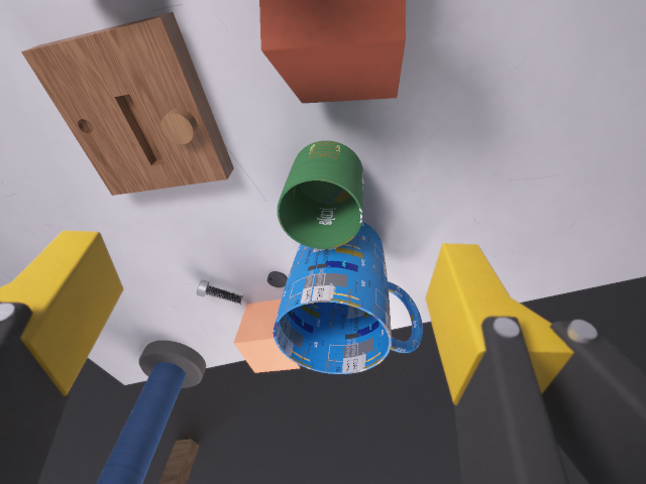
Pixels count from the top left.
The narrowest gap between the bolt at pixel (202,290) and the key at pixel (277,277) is 4 centimetres.
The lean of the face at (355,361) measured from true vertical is 0°.
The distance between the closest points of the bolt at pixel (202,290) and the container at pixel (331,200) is 15 centimetres.
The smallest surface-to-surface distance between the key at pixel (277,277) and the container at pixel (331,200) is 10 centimetres.
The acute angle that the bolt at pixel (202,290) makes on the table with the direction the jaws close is 16°.
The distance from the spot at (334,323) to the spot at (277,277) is 9 centimetres.
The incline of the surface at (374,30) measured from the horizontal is 34°.
